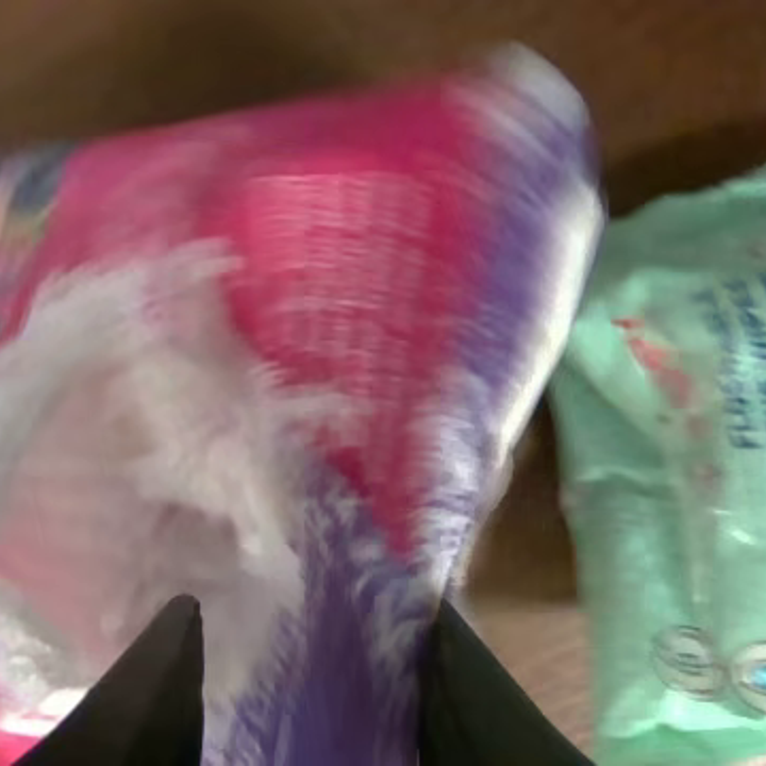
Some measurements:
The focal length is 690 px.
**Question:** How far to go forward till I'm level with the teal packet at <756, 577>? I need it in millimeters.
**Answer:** 30 mm

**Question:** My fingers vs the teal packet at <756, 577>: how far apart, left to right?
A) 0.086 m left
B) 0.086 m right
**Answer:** B)

